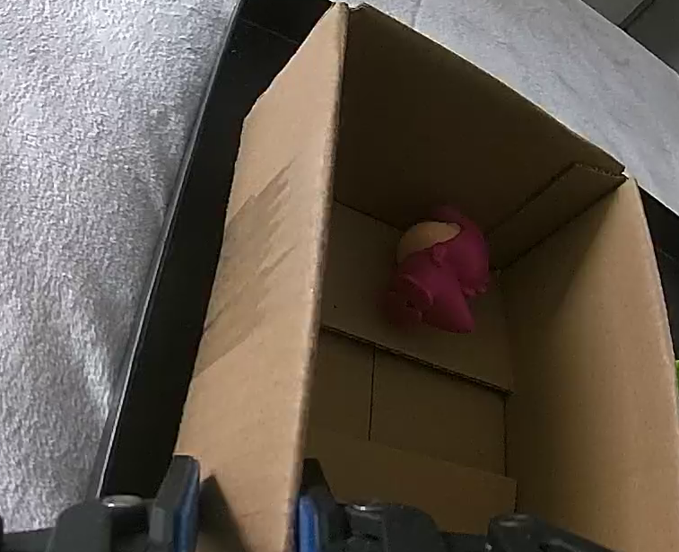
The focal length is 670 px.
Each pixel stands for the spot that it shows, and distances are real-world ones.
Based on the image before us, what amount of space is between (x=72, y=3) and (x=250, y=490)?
276 mm

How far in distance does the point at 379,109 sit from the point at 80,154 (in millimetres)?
120

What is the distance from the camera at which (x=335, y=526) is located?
0.098 metres

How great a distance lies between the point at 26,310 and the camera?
212 mm

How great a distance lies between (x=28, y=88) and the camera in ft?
0.839

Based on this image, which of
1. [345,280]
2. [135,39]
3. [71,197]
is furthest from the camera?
[135,39]

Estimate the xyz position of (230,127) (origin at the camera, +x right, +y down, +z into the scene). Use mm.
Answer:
(-45, -63, 275)

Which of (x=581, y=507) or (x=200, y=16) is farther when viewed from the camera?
(x=200, y=16)

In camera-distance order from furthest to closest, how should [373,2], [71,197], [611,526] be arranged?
[373,2]
[71,197]
[611,526]

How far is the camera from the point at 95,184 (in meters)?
0.247

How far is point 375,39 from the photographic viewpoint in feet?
0.755

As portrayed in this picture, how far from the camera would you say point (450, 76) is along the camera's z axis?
24.1cm

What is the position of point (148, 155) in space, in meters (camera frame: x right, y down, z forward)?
(-0.079, -0.051, 0.268)

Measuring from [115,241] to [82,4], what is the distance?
148 mm

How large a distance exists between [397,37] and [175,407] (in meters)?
0.148

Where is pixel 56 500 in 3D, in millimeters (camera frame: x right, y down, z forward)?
(-88, 70, 188)

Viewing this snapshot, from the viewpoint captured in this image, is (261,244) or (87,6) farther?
(87,6)

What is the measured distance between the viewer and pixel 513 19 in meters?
0.582

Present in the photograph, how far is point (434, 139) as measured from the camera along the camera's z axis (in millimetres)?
265

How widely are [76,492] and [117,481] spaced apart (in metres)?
0.031

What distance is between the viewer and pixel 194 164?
9.73 inches

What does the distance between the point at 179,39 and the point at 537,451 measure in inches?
10.10

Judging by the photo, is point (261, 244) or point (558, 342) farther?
point (558, 342)
